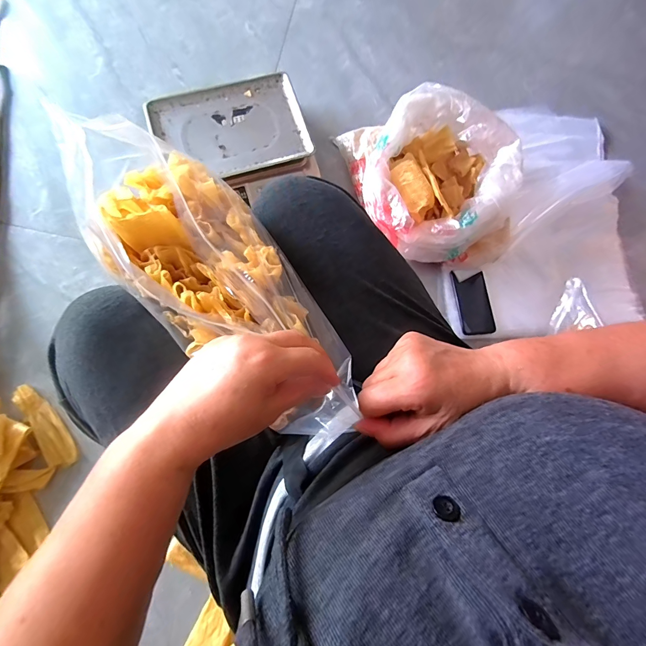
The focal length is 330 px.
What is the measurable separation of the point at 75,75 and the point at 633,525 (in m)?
1.322

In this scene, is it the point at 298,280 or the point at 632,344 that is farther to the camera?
the point at 298,280

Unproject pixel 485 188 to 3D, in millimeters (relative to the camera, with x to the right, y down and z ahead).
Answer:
(358, -295, 728)

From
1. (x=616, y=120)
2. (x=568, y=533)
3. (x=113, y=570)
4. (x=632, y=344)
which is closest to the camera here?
(x=568, y=533)

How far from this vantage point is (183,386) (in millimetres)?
228

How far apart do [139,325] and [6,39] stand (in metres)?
1.168

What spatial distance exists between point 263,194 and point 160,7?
97.5 cm

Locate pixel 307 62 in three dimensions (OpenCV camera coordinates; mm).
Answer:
(-43, -724, 921)

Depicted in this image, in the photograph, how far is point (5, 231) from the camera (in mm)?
786

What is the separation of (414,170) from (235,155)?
0.397 m

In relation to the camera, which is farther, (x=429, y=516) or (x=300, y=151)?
(x=300, y=151)

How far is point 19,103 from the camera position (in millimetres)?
866

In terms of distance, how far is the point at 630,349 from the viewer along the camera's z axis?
0.249m

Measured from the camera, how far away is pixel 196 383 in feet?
0.733

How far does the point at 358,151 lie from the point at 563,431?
775 millimetres

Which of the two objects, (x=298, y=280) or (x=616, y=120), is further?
(x=616, y=120)

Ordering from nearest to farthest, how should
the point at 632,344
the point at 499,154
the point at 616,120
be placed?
the point at 632,344
the point at 499,154
the point at 616,120

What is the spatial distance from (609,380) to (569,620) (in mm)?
180

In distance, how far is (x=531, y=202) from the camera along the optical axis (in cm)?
78.3

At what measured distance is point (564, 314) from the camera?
0.636 metres

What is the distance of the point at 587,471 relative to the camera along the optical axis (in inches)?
6.34

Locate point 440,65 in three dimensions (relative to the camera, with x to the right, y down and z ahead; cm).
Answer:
(33.4, -73.5, 94.5)

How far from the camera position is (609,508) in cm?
14.8
